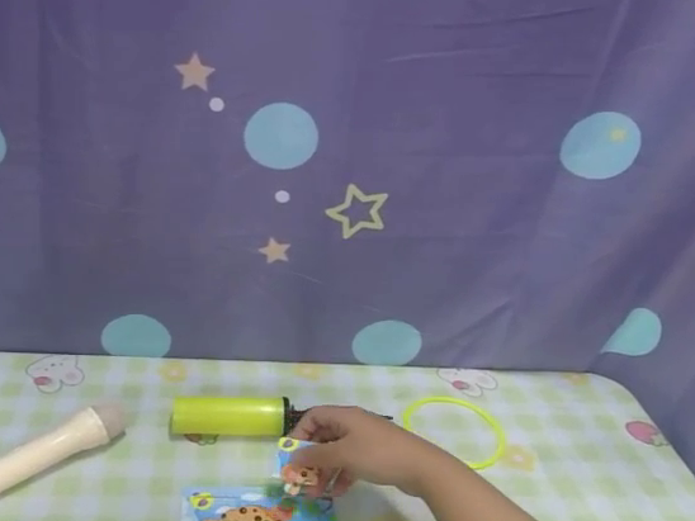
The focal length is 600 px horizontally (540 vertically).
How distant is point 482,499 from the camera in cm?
45.3

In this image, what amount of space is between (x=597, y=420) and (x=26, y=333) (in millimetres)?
688

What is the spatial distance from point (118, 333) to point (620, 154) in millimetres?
579

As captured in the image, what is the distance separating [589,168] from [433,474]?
38.2 cm

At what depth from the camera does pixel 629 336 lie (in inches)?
31.78

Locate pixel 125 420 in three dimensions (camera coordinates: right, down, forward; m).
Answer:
(-0.243, 0.196, 0.630)

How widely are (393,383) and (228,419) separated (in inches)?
8.69

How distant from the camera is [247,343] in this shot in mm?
736

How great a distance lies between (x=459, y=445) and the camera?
26.93 inches

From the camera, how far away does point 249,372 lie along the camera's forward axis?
0.760 meters

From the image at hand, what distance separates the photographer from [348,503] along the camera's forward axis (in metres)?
0.584

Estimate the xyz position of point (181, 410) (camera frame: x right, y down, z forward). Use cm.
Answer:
(-17.8, 18.1, 62.7)

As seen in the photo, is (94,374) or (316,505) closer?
(316,505)

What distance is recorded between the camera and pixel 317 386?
0.749 meters

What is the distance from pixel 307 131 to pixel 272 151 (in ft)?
0.132

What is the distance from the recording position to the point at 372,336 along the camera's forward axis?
754mm

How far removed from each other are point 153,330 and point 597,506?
1.691 ft

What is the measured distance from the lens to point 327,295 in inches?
27.87

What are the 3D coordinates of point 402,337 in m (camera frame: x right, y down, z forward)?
(0.066, 0.105, 0.760)
